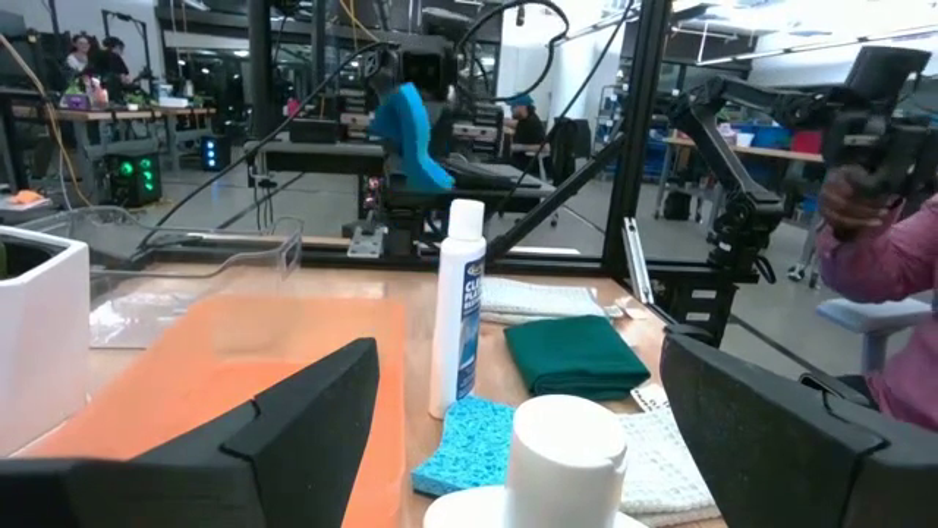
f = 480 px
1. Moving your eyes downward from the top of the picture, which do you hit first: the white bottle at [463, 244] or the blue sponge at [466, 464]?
the white bottle
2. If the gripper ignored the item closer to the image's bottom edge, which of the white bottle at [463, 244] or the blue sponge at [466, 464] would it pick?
the white bottle
